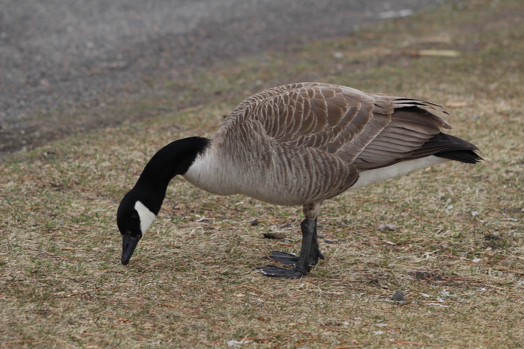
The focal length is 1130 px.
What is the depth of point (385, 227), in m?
10.086
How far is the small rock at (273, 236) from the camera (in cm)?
987.5
